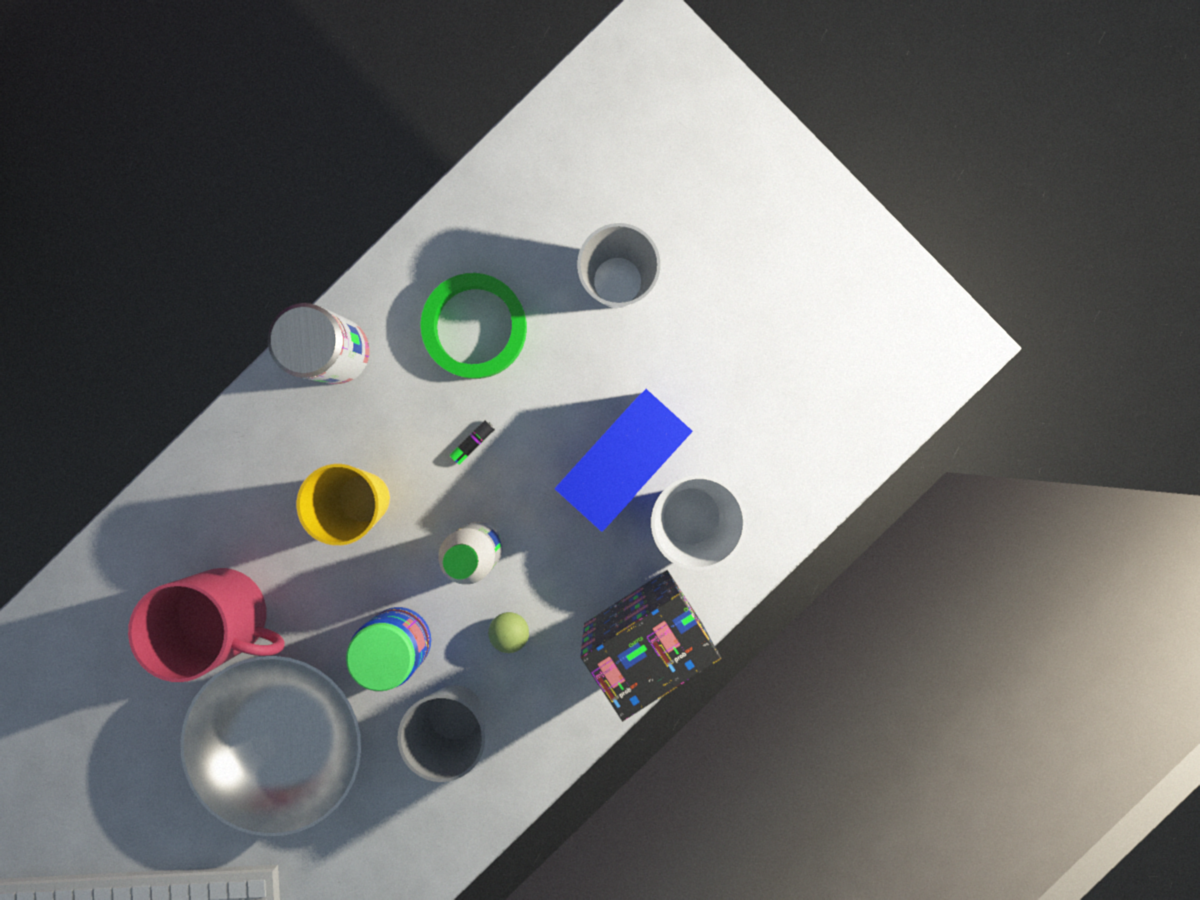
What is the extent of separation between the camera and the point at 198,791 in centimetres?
104.3

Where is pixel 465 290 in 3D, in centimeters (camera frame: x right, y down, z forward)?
(-13.3, -15.8, 108.5)

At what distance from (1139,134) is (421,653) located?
1502mm

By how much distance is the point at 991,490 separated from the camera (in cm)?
155.5

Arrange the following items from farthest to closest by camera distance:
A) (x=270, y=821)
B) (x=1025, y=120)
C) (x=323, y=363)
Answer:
(x=1025, y=120)
(x=270, y=821)
(x=323, y=363)

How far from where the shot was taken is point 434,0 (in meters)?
1.818

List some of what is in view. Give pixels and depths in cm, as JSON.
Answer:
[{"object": "mug", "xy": [194, 625], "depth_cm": 108.7}, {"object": "can", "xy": [317, 344], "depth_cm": 96.6}]

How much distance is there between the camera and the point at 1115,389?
1819mm

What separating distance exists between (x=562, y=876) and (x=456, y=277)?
1.031 meters

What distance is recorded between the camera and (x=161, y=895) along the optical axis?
1.077 m

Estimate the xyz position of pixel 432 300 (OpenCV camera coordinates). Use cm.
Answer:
(-16.2, -14.5, 106.4)

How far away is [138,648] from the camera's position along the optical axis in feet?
3.236

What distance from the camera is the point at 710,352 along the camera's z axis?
1.087 meters

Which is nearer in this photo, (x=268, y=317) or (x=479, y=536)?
(x=479, y=536)

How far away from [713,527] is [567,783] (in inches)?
11.56

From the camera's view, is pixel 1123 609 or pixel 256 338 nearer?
pixel 1123 609

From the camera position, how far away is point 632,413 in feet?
3.272

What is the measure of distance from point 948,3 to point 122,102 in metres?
1.380
